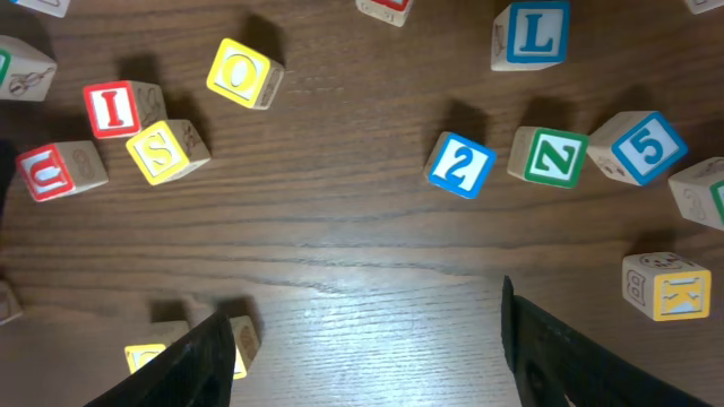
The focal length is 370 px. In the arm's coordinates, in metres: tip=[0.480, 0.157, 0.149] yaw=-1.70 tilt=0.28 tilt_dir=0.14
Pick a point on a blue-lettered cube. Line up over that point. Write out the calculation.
Blue-lettered cube: pixel (637, 147)
Spot straight below the gripper: (376, 217)
Offset right in the picture ≈ 0.141 m
Offset up in the picture ≈ 0.049 m
Picture right, in the arm's axes = (cos(yaw), sin(yaw)) = (cos(-1.70), sin(-1.70)) = (-0.129, -0.992)
Picture up, in the arm's axes = (-sin(yaw), cos(yaw)) = (0.992, -0.129)
Move = offset right × picture right + offset up × picture up = 0.141 × (-0.129, -0.992) + 0.049 × (0.992, -0.129) = (0.030, -0.146) m
New position = tip + move = (0.480, 0.157) + (0.030, -0.146) = (0.510, 0.011) m
Distance to move = √(0.030² + (-0.146)²) = 0.149 m
Lined up already (within 0.02 m)? 0.149 ≥ 0.02, so no
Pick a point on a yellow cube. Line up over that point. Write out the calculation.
Yellow cube: pixel (170, 152)
Spot straight below the gripper: (376, 217)
Offset right in the picture ≈ -0.122 m
Offset up in the picture ≈ 0.044 m
Picture right, in the arm's axes = (cos(yaw), sin(yaw)) = (cos(-1.70), sin(-1.70)) = (-0.129, -0.992)
Picture up, in the arm's axes = (-sin(yaw), cos(yaw)) = (0.992, -0.129)
Move = offset right × picture right + offset up × picture up = -0.122 × (-0.129, -0.992) + 0.044 × (0.992, -0.129) = (0.059, 0.115) m
New position = tip + move = (0.480, 0.157) + (0.059, 0.115) = (0.539, 0.272) m
Distance to move = √(0.059² + 0.115²) = 0.129 m
Lined up already (within 0.02 m)? 0.129 ≥ 0.02, so no
